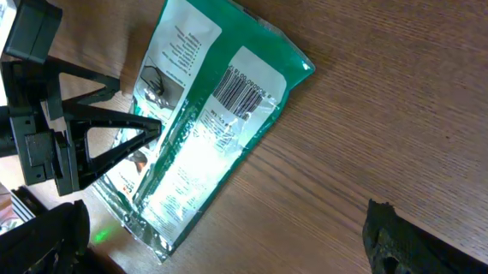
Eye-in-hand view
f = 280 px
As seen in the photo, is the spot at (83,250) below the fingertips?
yes

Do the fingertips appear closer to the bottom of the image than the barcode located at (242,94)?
yes

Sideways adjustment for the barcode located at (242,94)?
right: 1.8 cm

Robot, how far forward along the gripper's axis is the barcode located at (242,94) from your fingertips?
13.1 cm

